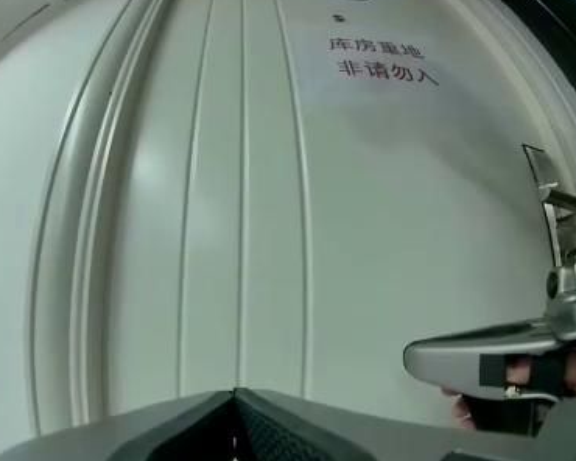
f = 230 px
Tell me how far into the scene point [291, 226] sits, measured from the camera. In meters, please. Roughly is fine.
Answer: 0.30
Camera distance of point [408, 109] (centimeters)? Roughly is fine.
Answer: 37
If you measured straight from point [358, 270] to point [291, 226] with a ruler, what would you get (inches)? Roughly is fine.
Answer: 4
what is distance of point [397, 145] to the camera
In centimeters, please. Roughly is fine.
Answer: 34
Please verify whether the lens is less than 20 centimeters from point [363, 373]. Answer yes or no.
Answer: No.
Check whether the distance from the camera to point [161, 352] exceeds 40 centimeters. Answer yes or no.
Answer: No.
